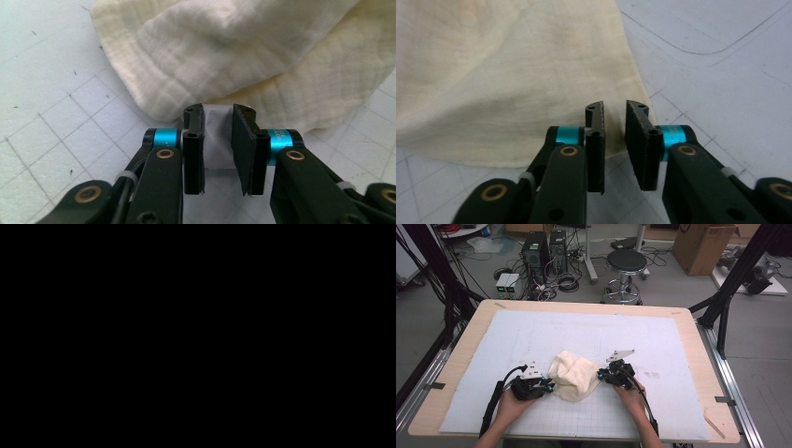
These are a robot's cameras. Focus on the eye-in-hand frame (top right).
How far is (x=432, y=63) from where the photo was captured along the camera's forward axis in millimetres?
134

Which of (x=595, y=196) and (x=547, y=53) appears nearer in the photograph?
(x=595, y=196)

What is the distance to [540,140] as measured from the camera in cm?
9.9

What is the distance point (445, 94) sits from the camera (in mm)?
115

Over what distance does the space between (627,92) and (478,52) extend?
0.352 feet

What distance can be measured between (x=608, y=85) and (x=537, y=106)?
0.129 feet

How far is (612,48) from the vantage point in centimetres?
12.9

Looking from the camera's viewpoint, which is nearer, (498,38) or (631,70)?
(631,70)

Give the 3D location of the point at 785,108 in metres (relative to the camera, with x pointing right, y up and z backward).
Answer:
(0.105, 0.002, -0.110)

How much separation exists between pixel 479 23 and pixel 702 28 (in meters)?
0.168

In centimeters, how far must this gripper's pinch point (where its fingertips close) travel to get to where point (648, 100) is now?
2.8

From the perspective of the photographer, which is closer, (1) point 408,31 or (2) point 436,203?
(2) point 436,203

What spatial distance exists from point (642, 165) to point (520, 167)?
0.183ft

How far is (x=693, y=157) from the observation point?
0.065m

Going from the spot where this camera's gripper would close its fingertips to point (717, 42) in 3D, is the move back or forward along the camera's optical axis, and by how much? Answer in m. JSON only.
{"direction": "forward", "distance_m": 0.024}

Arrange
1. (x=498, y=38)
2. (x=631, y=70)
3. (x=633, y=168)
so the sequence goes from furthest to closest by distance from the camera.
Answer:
(x=498, y=38)
(x=631, y=70)
(x=633, y=168)

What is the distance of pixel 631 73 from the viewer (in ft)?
0.385

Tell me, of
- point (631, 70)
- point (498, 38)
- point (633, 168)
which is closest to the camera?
point (633, 168)

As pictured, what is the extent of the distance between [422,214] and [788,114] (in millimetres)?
197

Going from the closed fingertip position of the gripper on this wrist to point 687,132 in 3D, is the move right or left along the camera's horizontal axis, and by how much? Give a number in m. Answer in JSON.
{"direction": "right", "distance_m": 0.027}

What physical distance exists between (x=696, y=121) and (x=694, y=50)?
52 millimetres

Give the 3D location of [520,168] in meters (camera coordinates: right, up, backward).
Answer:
(-0.034, -0.026, -0.093)

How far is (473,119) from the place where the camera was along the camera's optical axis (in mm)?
103

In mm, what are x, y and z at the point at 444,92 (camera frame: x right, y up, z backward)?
(-87, 11, -118)

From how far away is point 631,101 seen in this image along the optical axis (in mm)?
92

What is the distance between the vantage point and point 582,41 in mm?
134

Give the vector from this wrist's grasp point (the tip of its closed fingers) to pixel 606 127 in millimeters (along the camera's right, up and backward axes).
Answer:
(-3, -1, 16)
